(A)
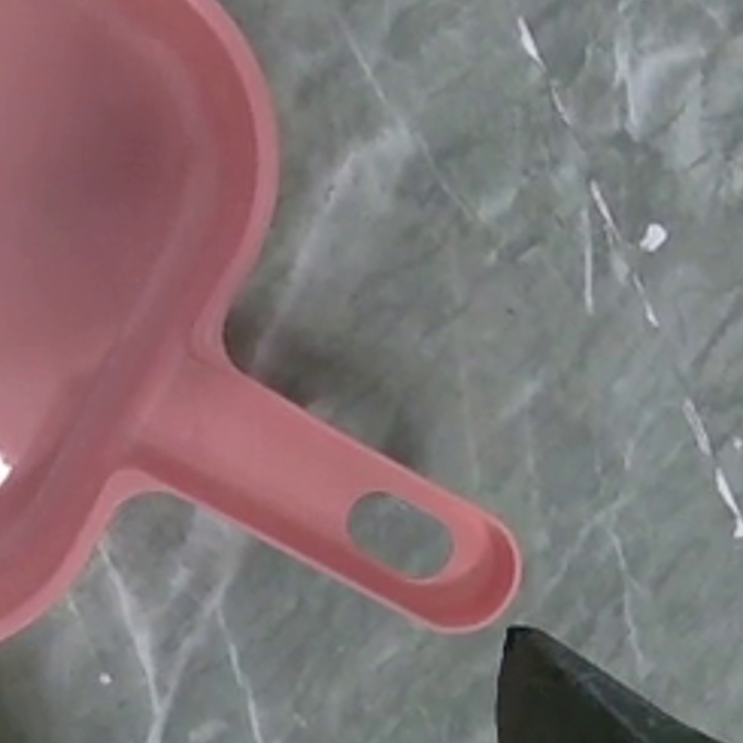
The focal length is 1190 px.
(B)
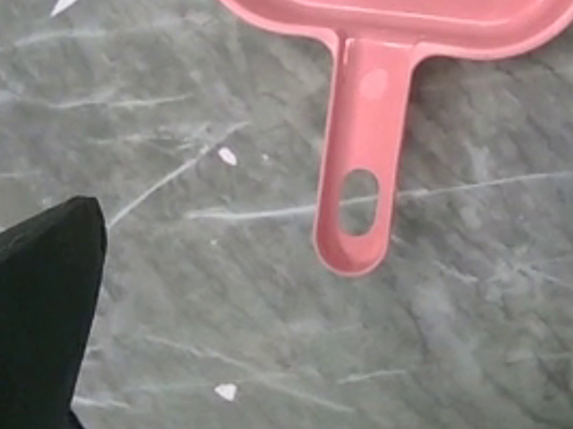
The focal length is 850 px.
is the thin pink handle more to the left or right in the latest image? Right
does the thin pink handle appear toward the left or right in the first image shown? Left
